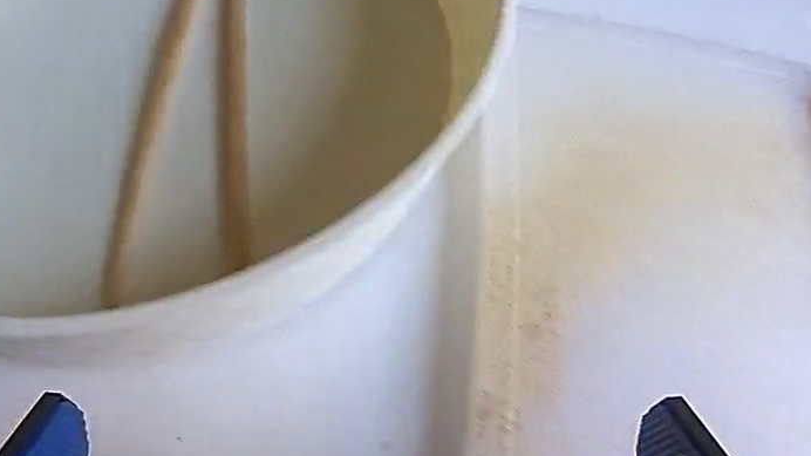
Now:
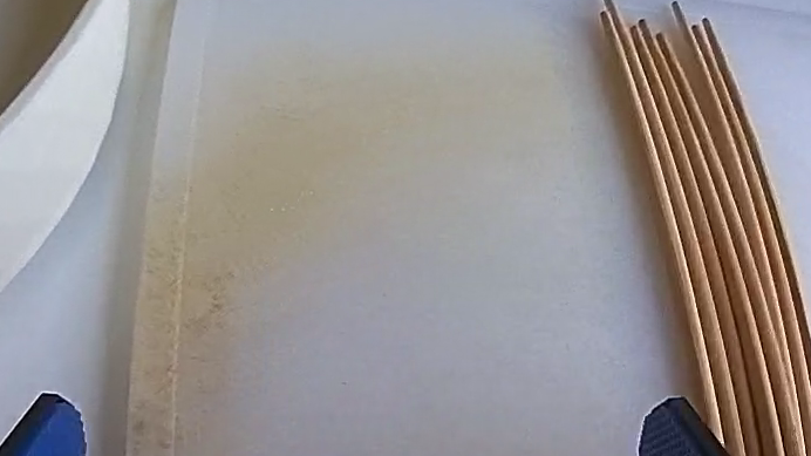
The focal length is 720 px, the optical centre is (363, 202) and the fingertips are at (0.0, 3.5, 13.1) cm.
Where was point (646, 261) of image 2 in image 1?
out of view
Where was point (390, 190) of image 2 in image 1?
[677, 231]
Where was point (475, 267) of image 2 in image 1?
[739, 305]
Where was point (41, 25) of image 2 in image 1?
[375, 39]
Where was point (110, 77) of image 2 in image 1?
[476, 109]
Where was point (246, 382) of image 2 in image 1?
[572, 382]
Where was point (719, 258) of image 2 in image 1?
out of view
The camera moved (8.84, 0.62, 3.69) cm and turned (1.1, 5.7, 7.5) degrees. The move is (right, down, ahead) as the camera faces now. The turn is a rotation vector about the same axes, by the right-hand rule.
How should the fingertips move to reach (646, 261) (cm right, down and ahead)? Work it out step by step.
Match in image 1: out of view, so can't triangulate
Estimated depth: about 23.0 cm
Right of the camera: about 9.6 cm
Down from the camera: about 2.0 cm
From the fingertips = (right, down, depth) - fingertips = (9.6, 2.0, 23.0) - (0.0, 3.5, 13.1) = (9.6, -1.5, 9.9) cm
Between the fingers? no
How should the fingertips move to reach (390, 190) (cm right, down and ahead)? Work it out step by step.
Match in image 1: (677, 231)
Lens distortion: too large to triangulate
Estimated depth: about 23.8 cm
Right of the camera = (x - centre x) * depth / focal length = (390 - 363) * 23.8 / 720 = 0.9 cm
Down from the camera = (y - centre y) * depth / focal length = (190 - 202) * 23.8 / 720 = -0.4 cm
From the fingertips = (right, down, depth) - fingertips = (0.9, -0.4, 23.8) - (0.0, 3.5, 13.1) = (0.9, -3.9, 10.7) cm
Between the fingers? no
